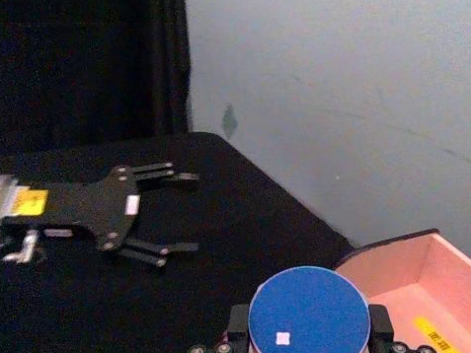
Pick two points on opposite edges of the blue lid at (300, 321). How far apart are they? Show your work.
Physical size ≈ 4.5 cm
Opposite edges: (249, 321), (368, 321)
Apparent size = 368 - 249 = 119 px
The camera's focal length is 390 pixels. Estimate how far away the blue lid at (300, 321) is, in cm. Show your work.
Distance from the camera = focal length × physical size / apparent size = 390 × 4.5 / 119 = 14.7 cm
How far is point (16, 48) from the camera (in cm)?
73.0
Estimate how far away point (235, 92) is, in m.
0.744
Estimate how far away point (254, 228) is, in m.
0.553
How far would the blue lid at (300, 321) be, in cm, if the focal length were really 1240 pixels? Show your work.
Distance from the camera = focal length × physical size / apparent size = 1240 × 4.5 / 119 = 46.9 cm
